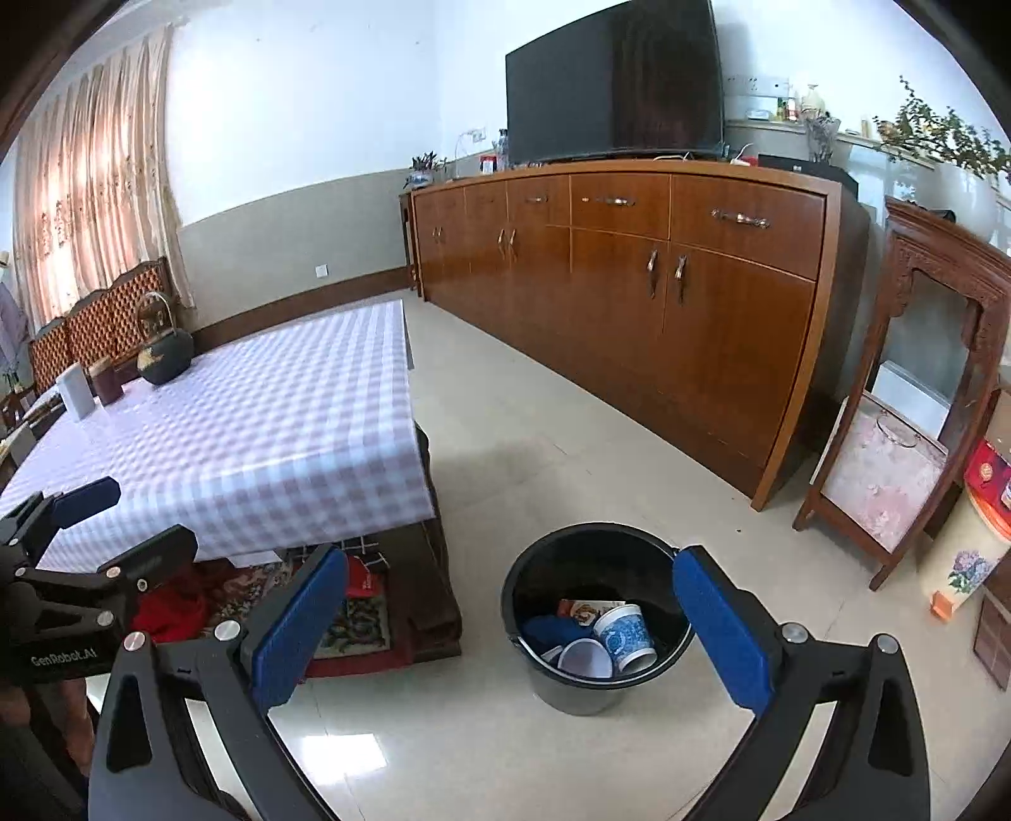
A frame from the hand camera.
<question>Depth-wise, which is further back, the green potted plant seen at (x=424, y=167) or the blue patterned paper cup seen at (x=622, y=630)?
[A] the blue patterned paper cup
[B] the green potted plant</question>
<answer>B</answer>
